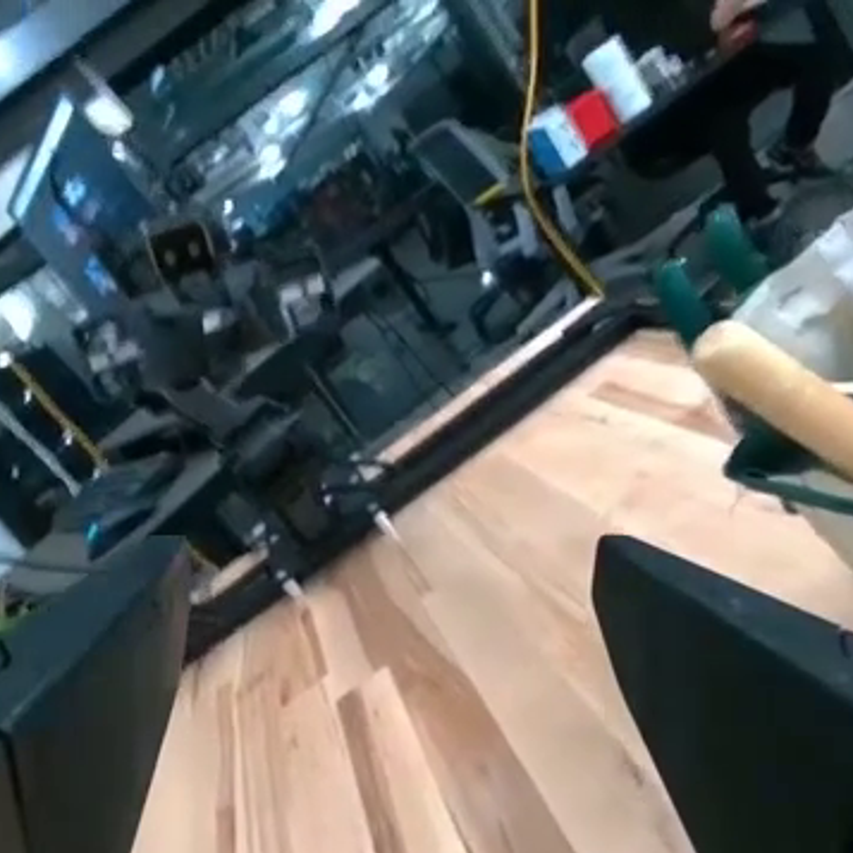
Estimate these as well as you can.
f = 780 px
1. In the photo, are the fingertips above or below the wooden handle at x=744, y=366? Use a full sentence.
In the photo, the fingertips are below the wooden handle at x=744, y=366.
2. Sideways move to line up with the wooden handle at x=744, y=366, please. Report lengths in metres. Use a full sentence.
The lateral shift required before the jaws line up with the wooden handle at x=744, y=366 is 0.097 m right.
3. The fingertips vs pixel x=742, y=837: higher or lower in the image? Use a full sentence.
The fingertips are higher in the image.
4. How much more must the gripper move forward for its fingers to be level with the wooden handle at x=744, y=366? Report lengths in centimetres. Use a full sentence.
The approach depth from the fingertips to the wooden handle at x=744, y=366 is about 10.0 cm.
